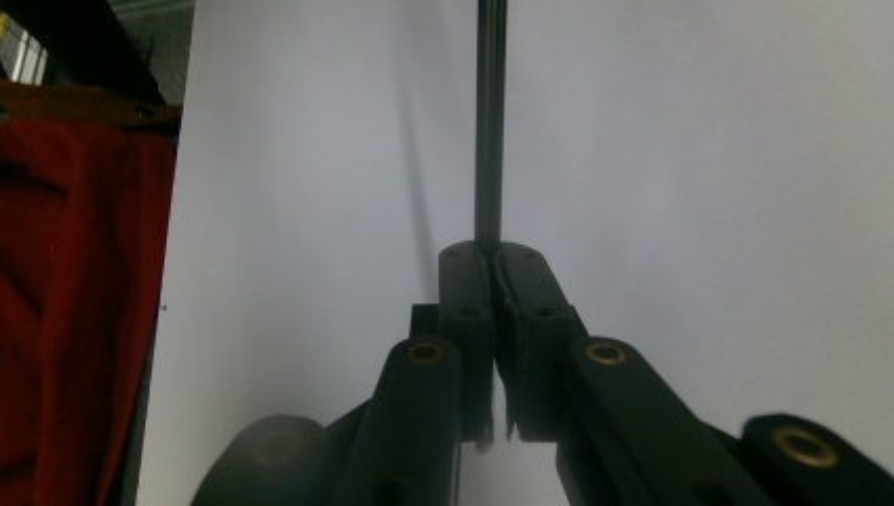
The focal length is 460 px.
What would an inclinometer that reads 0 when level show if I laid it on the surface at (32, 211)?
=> 17°.
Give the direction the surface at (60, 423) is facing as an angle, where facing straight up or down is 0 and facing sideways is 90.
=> 55°.
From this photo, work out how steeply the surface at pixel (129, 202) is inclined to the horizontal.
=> 37°.
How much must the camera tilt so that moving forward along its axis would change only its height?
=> 20°.
